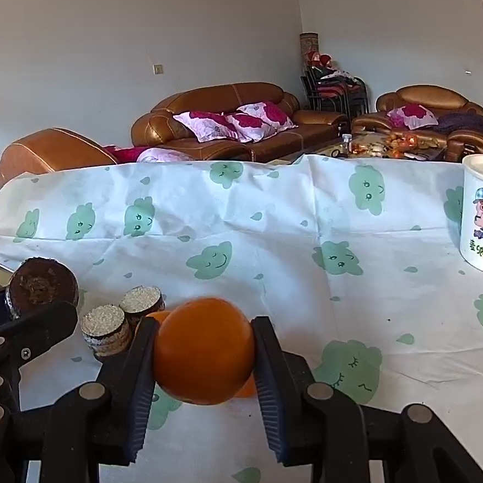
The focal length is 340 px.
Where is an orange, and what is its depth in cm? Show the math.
Location: (202, 363)
Edge pixels: (154, 350), (253, 350)
Apparent size = 253 − 154 = 99 px
True size ≈ 3.0 cm
Depth = focal length × true size ÷ apparent size = 340 × 3.0 ÷ 99 = 10.3 cm
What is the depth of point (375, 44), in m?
3.328
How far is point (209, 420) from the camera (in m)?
0.174
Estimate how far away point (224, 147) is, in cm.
229.8
